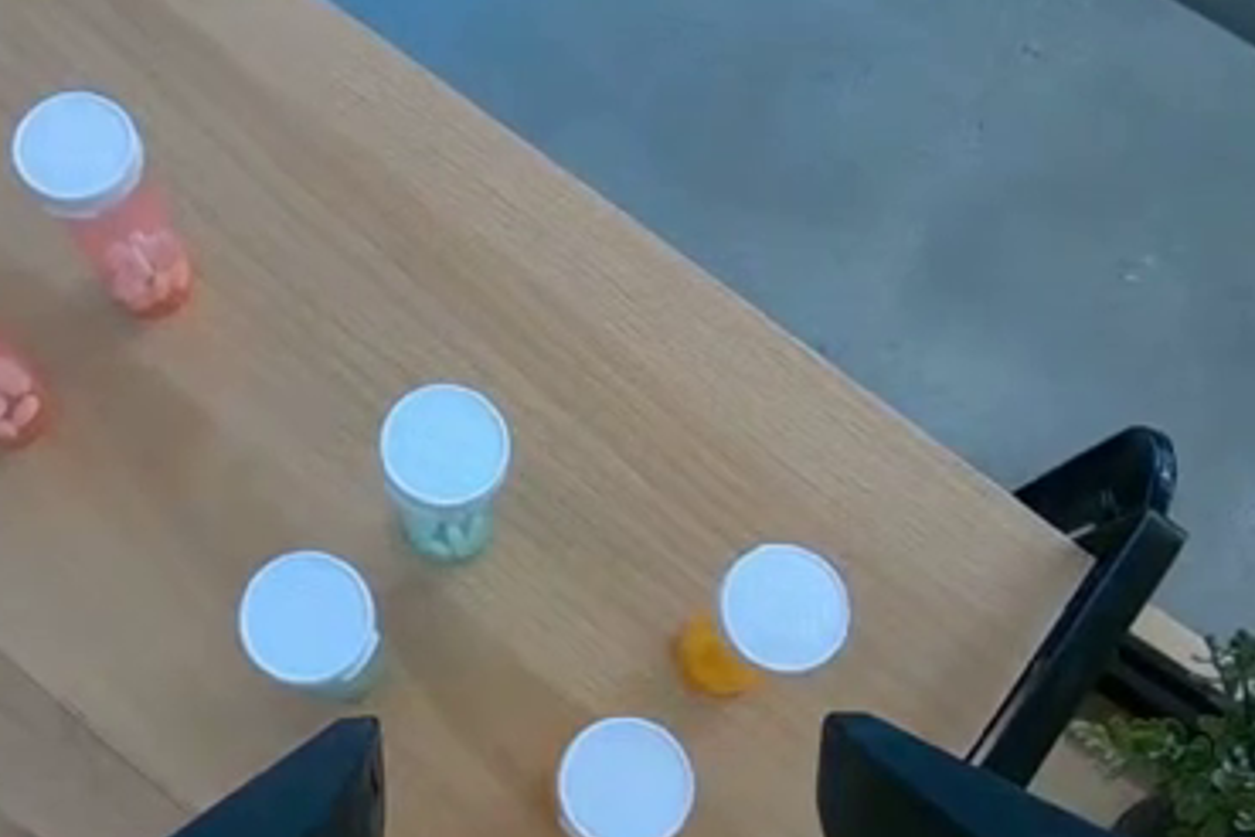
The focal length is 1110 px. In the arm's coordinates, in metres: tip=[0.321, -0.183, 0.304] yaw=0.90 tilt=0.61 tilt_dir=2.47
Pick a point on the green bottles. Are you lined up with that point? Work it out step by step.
Green bottles: pixel (447, 461)
Spot straight below the gripper: (565, 807)
Error right in the picture: about -0.023 m
Error up in the picture: about 0.068 m
Picture right, in the arm's axes = (cos(yaw), sin(yaw)) = (cos(0.90), sin(0.90)) = (0.622, 0.783)
Picture up, in the arm's axes = (-sin(yaw), cos(yaw)) = (-0.783, 0.622)
Move = error right * picture right + error up * picture up = -0.023 * (0.622, 0.783) + 0.068 * (-0.783, 0.622) = (-0.068, 0.024) m
Target = tip + move = (0.321, -0.183) + (-0.068, 0.024) = (0.253, -0.159) m
Length of the move = sqrt((-0.068)^2 + 0.024^2) = 0.072 m
Lined up (within 0.02 m)? 0.072 >= 0.02, so no
